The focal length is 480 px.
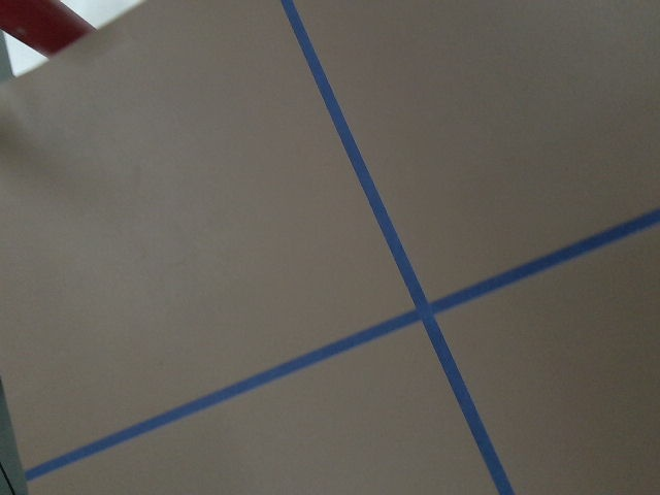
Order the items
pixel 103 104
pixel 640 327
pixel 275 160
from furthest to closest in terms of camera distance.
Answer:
pixel 103 104 > pixel 275 160 > pixel 640 327

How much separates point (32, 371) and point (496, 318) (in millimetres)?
394

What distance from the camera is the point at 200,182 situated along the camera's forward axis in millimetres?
400

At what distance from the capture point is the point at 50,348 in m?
0.419

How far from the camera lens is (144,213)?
409 mm

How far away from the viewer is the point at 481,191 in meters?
0.353

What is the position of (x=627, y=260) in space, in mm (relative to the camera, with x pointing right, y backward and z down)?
(205, -331, 7)

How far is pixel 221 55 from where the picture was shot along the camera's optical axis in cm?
40.4

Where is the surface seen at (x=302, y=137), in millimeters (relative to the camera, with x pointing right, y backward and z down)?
(-22, -384, -90)

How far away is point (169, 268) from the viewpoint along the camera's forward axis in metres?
0.401

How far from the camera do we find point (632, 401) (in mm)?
325

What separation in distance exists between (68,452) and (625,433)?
43.6cm

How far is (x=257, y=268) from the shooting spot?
385 mm

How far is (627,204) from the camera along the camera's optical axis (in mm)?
332

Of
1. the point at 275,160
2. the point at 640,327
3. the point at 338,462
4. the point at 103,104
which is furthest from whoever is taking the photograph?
the point at 103,104

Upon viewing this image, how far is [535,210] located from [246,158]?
0.742 ft

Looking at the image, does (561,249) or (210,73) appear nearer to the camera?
(561,249)

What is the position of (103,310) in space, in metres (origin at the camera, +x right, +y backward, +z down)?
(-0.194, -0.410, 0.052)

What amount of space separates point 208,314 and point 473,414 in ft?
0.713

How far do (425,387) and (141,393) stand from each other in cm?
23.2

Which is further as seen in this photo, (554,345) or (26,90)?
(26,90)

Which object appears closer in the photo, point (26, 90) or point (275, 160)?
point (275, 160)

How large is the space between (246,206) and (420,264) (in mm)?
146
